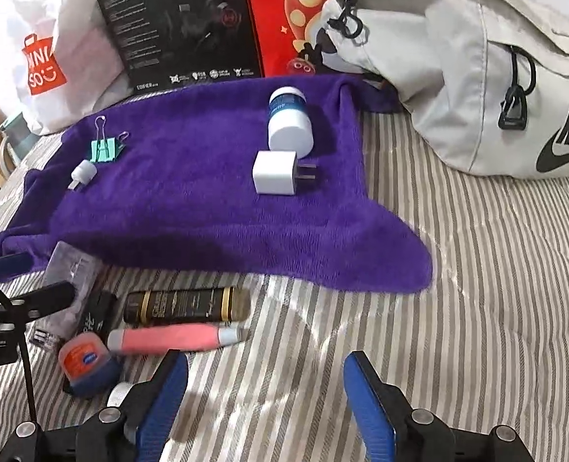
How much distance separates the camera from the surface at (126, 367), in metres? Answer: Close to 0.16 m.
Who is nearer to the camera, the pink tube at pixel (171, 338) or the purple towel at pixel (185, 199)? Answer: The pink tube is in front.
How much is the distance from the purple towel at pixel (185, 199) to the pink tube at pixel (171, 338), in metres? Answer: Roughly 0.12 m in a straight line.
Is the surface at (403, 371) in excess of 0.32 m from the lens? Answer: nope
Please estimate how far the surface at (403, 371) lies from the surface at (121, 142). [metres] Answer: About 0.36 m apart.
